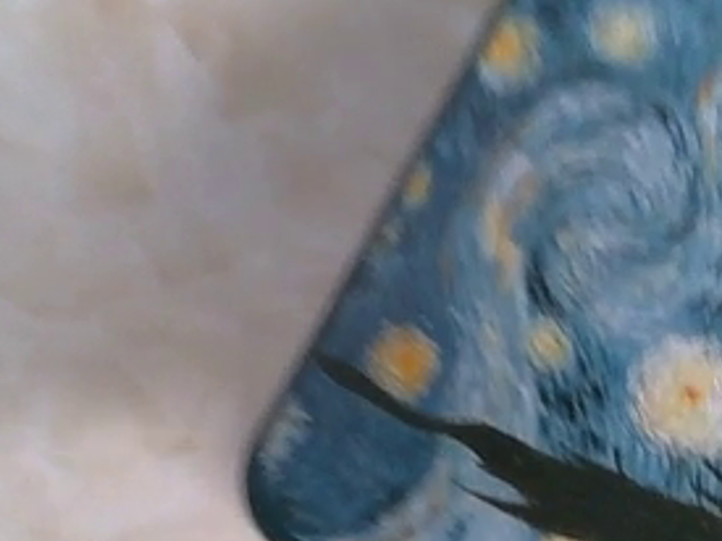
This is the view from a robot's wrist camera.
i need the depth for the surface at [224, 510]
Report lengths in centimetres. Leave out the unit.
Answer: 25.2
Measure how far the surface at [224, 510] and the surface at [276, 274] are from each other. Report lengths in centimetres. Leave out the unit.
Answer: 6.3
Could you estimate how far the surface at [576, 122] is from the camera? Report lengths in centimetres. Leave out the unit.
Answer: 20.9
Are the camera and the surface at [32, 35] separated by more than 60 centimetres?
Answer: no
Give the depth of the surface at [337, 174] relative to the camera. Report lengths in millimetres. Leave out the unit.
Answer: 283
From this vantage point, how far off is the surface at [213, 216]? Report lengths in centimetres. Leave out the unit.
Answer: 27.5
